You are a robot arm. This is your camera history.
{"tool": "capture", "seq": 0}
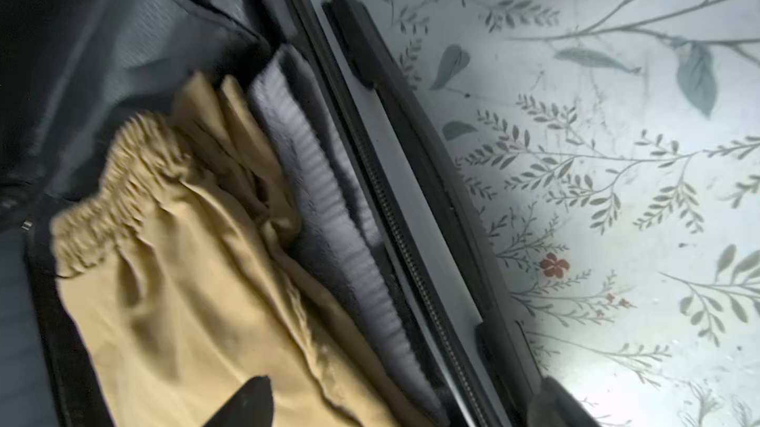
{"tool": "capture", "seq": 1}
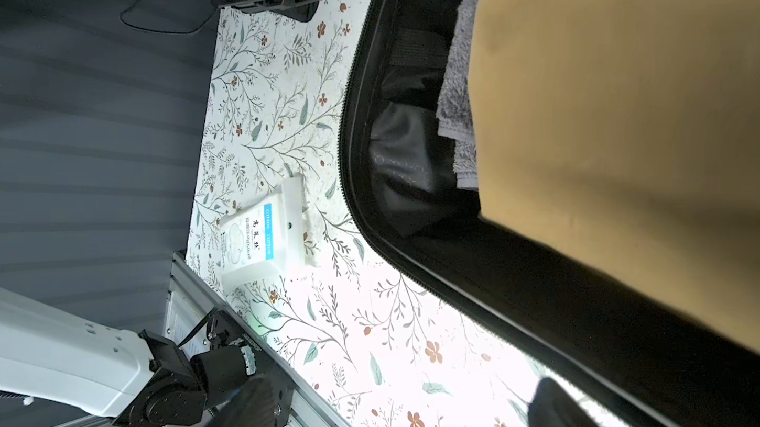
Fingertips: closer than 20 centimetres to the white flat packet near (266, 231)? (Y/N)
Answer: N
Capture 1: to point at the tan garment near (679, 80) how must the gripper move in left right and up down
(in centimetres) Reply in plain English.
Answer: Correction is 9.3 centimetres right and 6.7 centimetres up.
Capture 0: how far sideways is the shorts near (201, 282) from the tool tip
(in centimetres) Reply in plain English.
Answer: Looks like 9.6 centimetres left.
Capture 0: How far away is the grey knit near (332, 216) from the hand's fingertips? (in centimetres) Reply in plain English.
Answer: It's 10.9 centimetres.
